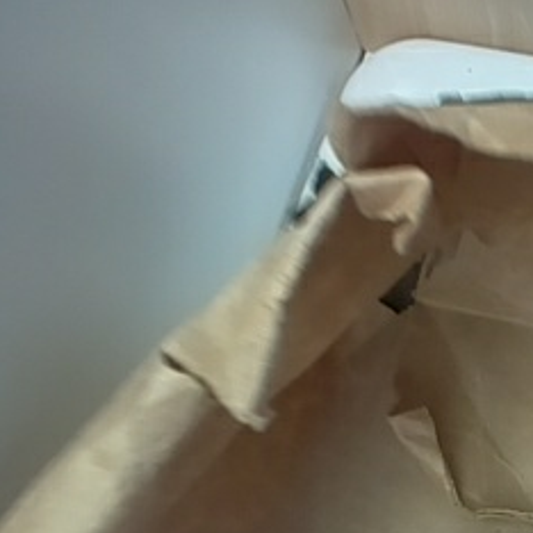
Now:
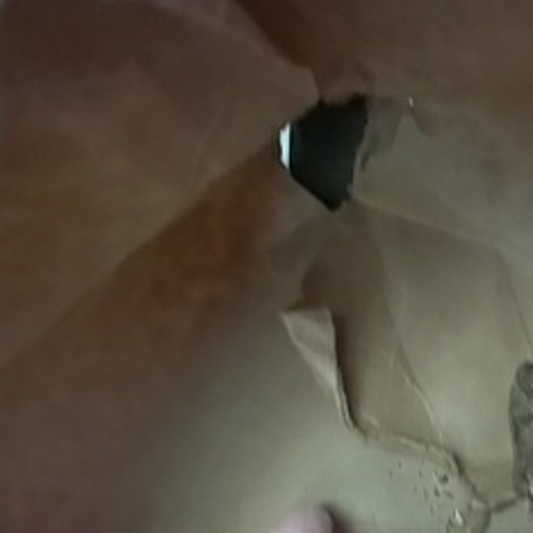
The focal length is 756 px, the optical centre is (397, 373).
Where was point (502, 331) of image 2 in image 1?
out of view
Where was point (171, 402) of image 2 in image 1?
[283, 505]
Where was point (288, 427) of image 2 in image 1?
[391, 511]
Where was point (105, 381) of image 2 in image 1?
[229, 497]
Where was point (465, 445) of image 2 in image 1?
out of view
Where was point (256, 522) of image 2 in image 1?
out of view
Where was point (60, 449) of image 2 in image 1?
out of view
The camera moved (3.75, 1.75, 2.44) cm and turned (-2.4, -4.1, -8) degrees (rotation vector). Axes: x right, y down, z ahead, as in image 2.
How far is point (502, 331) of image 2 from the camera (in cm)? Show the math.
Match in image 1: out of view, so can't triangulate
Depth ~ 18.8 cm
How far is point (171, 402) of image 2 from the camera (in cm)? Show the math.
Match in image 1: (283, 505)
Lens distortion: small
With the camera's turn undone = (283, 505) rotated by (2.4, 4.1, 8) degrees = (323, 459)
Shift in x = 323 - 171 = 152 px
Pixels from centre = 323 - 397 = -74 px
Depth = (focal length * move right - pixels from centre * move ahead) / shift = (756 * 3.75 - (-74) * 2.44) / 152 = (2835 - (-180.56)) / 152 = 3015.56 / 152 = 19.8 cm
